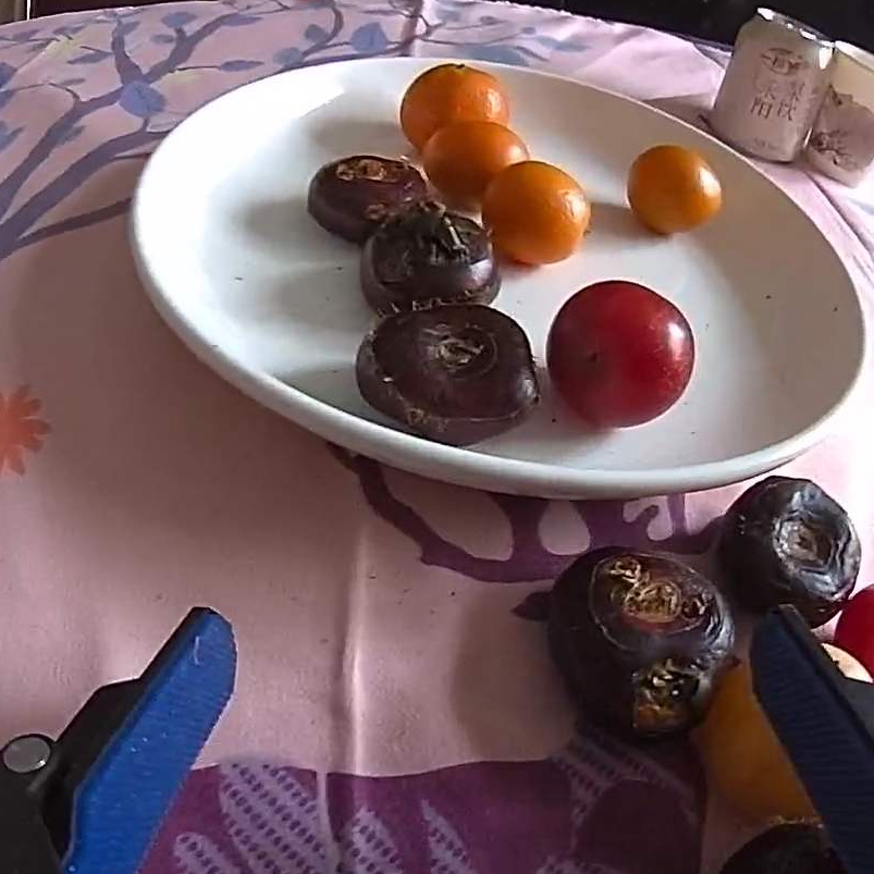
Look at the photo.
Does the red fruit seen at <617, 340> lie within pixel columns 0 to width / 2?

No

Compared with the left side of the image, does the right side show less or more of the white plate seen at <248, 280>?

Less

